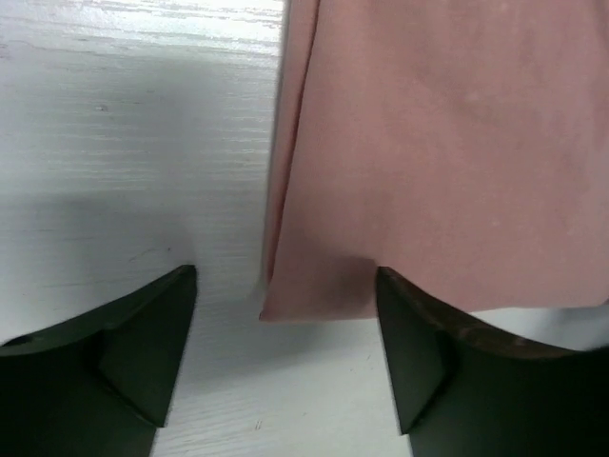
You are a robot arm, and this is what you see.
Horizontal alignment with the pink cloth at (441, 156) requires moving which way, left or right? right
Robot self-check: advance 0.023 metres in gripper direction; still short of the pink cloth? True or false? true
